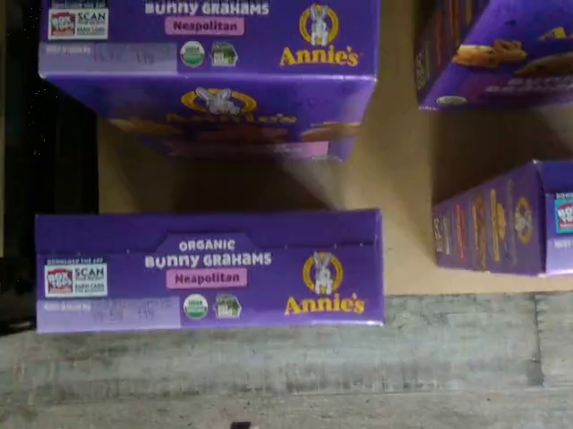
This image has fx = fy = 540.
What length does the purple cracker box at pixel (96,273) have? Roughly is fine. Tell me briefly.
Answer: Looks like 13 cm.
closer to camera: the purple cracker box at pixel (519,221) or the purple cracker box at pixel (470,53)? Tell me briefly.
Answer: The purple cracker box at pixel (519,221) is closer.
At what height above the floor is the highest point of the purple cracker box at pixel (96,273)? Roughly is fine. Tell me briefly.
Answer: Its top is 28 cm up.
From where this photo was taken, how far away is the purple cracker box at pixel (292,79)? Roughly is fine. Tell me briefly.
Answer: About 22 cm from the camera.
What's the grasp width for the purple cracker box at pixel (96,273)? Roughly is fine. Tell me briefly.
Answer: 4 cm
